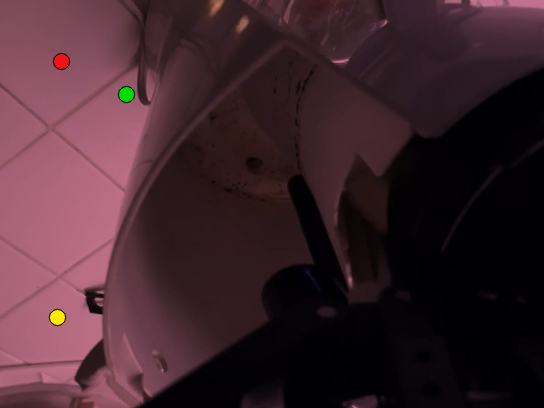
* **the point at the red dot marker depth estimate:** 423 mm.
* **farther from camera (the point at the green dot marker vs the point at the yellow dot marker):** The point at the yellow dot marker.
